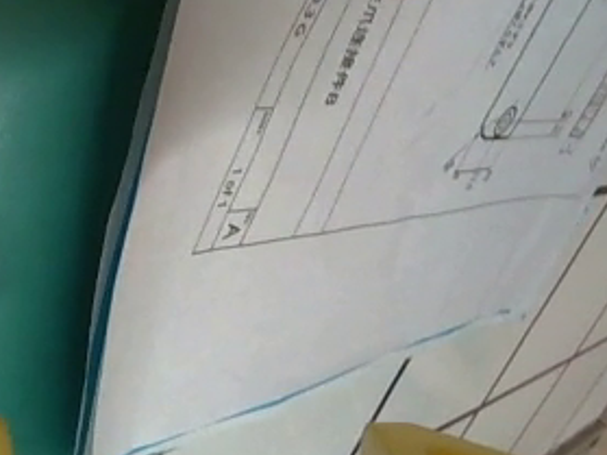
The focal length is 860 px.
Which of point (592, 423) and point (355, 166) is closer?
point (355, 166)

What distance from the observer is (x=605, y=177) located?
289 millimetres

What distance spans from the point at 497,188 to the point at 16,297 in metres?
0.13

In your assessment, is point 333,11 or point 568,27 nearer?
point 333,11

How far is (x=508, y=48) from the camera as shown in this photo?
0.17 meters

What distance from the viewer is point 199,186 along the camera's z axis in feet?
0.39

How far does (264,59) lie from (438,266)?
0.352 feet

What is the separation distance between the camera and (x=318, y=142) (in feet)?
0.44

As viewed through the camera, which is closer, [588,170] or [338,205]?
[338,205]

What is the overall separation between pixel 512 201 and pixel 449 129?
0.06 meters

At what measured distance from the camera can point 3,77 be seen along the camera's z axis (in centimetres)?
8.9

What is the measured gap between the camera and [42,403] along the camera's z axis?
13.1cm

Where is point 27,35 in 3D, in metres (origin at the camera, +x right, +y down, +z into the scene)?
(-0.030, -0.021, 0.088)

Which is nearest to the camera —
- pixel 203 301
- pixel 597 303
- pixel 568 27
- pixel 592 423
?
pixel 203 301

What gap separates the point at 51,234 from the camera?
11.0cm

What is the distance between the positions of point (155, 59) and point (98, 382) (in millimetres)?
53

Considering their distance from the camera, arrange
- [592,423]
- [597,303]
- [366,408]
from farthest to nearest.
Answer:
[592,423] → [597,303] → [366,408]

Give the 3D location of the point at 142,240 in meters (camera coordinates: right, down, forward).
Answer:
(-0.022, 0.002, 0.118)

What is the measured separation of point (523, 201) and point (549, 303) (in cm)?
11.8

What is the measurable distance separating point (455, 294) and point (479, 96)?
75mm

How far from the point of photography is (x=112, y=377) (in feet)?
0.43

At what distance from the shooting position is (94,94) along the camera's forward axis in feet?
0.33

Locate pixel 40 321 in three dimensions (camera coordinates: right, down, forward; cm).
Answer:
(-3.7, 1.3, 11.9)
